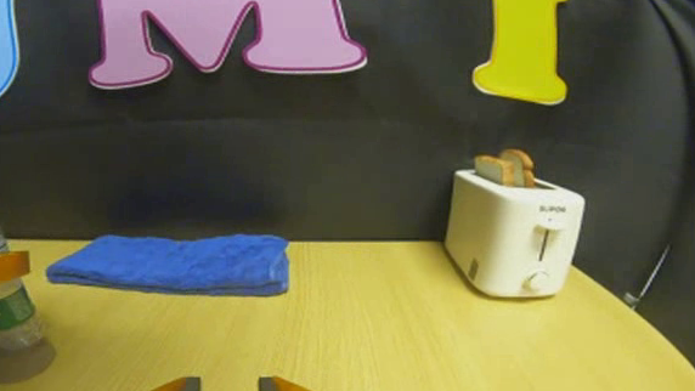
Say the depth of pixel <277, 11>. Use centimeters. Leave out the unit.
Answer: 47.9
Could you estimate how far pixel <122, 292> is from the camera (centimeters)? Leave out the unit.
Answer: 44.6
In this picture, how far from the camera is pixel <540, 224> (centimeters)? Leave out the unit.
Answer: 42.7
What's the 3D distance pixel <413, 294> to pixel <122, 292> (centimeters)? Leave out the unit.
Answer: 39.6
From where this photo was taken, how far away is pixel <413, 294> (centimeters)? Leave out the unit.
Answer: 49.3
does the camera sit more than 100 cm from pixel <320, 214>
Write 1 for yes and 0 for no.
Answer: 0
